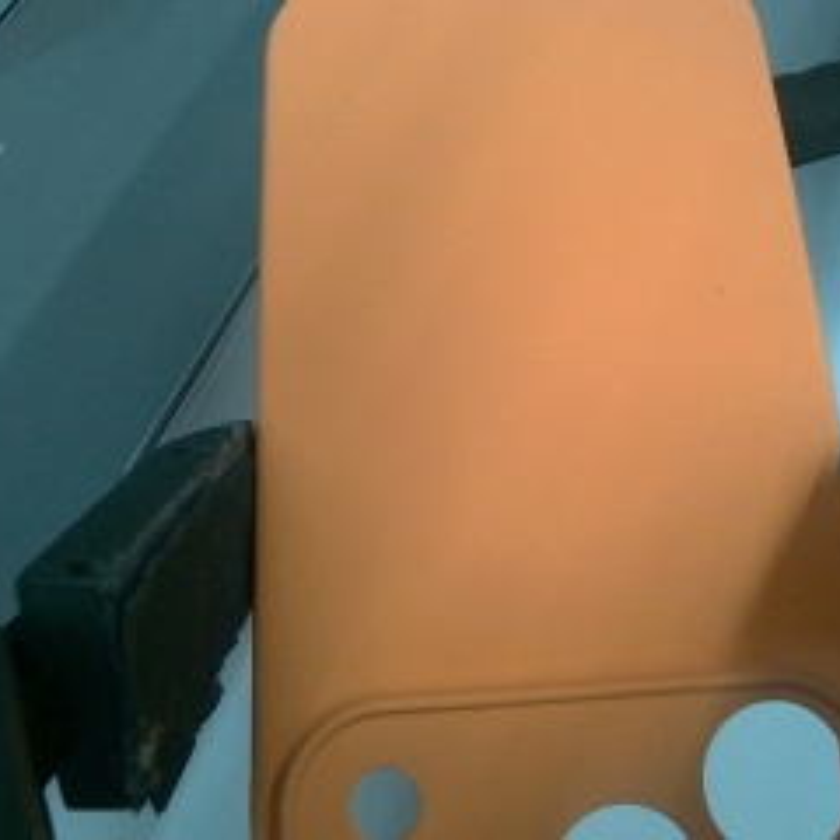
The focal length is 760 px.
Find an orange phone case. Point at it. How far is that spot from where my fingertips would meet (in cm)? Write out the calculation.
Where the fingertips would meet: pixel (551, 470), depth ≈ 11.4 cm
Orange phone case: pixel (561, 572), depth ≈ 8.2 cm
Forward = object depth - fingertip depth = 8.2 - 11.4 = -3.2 cm
Right of the fingertips ≈ -0.2 cm
Down from the fingertips ≈ 0.9 cm
Distance = sqrt(forward^2 + right^2 + down^2) = sqrt((-3.2)^2 + (-0.2)^2 + 0.9^2) = 3.3 cm
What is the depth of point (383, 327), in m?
0.090
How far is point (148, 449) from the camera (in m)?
0.173
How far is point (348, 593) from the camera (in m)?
0.081
